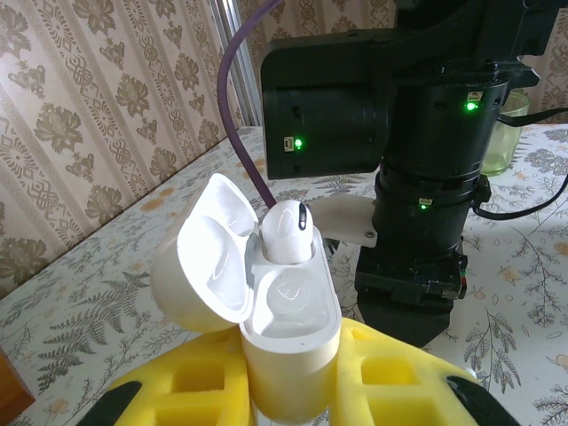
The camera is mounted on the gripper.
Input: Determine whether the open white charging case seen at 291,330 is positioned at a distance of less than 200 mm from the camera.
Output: Yep.
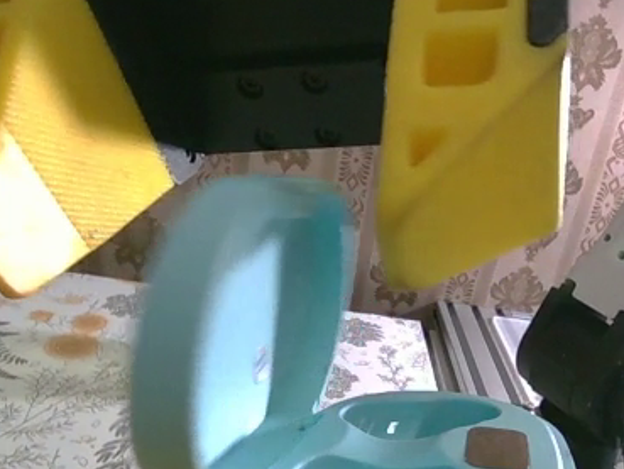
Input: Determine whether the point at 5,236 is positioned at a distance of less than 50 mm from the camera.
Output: Nope.
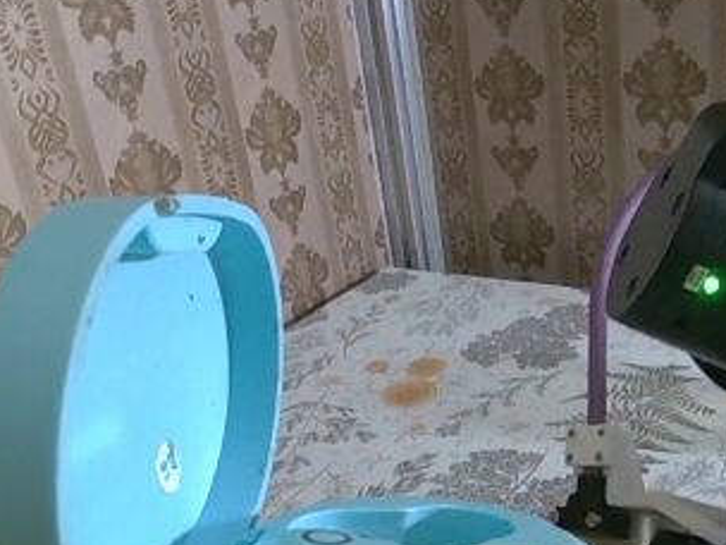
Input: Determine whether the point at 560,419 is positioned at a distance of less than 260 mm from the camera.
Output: Nope.
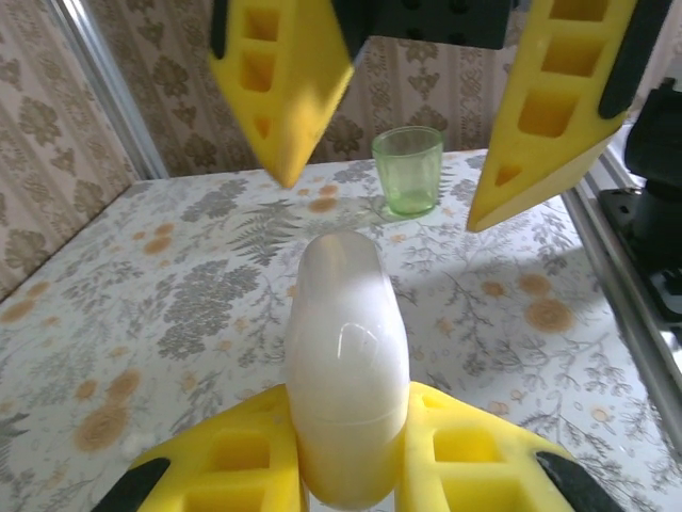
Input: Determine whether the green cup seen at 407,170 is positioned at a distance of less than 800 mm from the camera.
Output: Yep.
